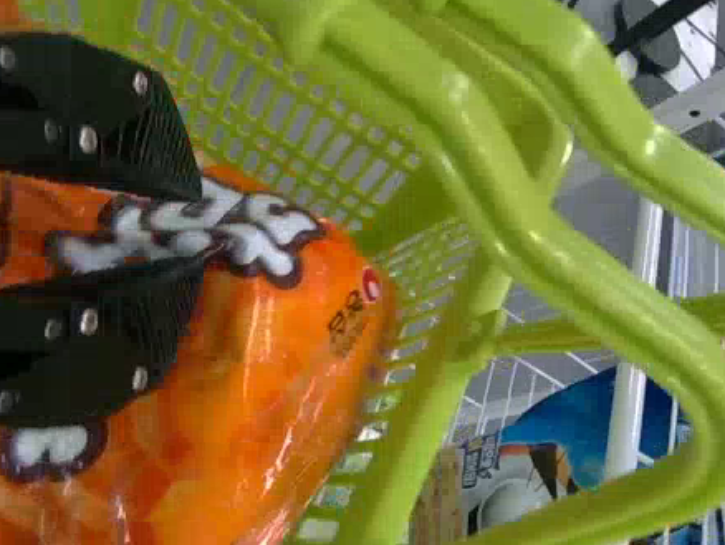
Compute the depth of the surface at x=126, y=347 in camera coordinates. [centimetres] About 14.7 centimetres.
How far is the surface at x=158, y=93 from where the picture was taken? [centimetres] About 15.4 centimetres.
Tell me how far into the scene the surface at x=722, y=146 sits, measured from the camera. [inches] About 87.7 inches.
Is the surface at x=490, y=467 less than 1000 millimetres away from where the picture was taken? Yep.
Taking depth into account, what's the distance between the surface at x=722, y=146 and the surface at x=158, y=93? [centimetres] About 251.0 centimetres.
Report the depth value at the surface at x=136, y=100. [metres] About 0.147 metres.
